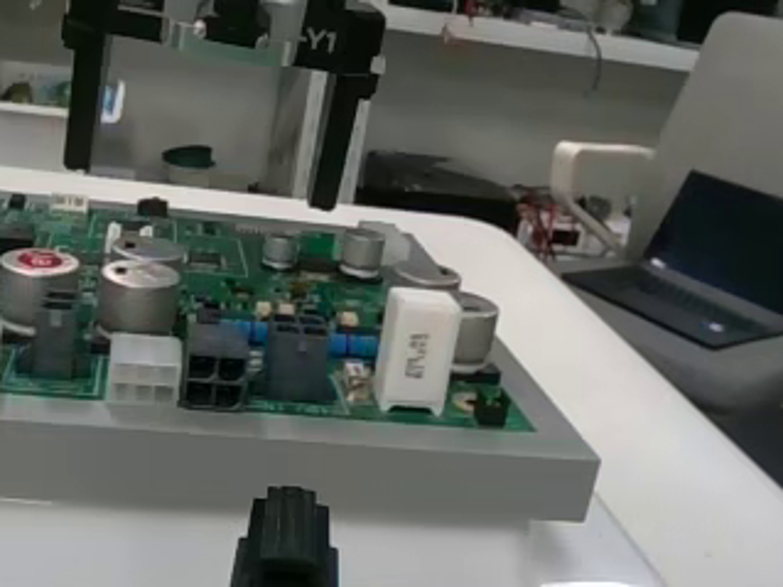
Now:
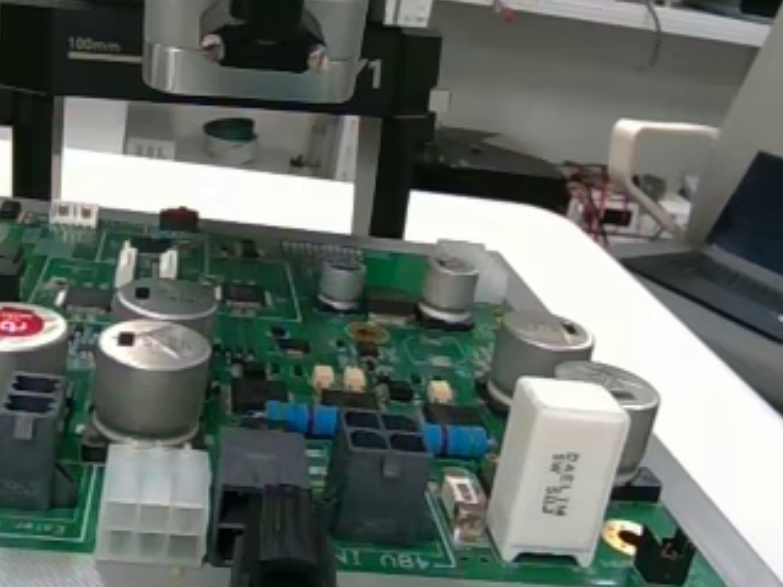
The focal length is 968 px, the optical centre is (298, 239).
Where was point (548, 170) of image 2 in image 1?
[498, 193]
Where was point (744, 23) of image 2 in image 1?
[677, 49]
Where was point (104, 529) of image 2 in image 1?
[112, 382]
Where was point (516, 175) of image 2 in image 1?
[467, 198]
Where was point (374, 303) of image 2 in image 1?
[305, 264]
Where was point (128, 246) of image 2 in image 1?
[114, 224]
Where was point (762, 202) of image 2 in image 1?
[695, 218]
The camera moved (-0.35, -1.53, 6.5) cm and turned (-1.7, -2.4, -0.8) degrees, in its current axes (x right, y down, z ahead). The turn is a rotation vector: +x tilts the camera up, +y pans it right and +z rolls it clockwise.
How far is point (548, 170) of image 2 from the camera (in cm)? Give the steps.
In image 1: (498, 193)
Lens distortion: small
Corrected for the turn = (498, 193) rotated by (1.7, 2.4, 0.8) degrees = (542, 167)
Disparity in x = 542 - 548 = -6 px, too small to triangulate
Depth ~ 277.4 cm
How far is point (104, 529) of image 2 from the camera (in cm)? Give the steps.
In image 1: (112, 382)
Lens distortion: small
Corrected for the turn = (112, 382) rotated by (1.7, 2.4, 0.8) degrees = (153, 350)
Disparity in y = 350 - 529 = -179 px
Pixels from centre = 350 - 239 = 111 px
Depth = (focal length * move down - pixels from centre * move ahead) / disparity = (968 * (-1.53) - 111 * 6.5) / (-179) = (-1481.04 - 721.5) / (-179) = -2202.54 / (-179) = 12.3 cm
